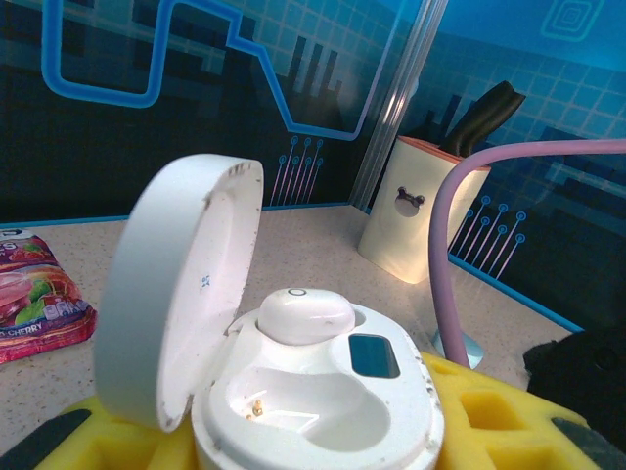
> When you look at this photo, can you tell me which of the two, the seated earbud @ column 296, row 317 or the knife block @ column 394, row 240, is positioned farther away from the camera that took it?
The knife block
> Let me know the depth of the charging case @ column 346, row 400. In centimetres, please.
About 5.9 cm
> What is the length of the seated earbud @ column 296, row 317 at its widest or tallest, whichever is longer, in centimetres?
About 2.0 cm
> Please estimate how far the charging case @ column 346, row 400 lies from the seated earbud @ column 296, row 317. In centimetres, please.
About 2.0 cm
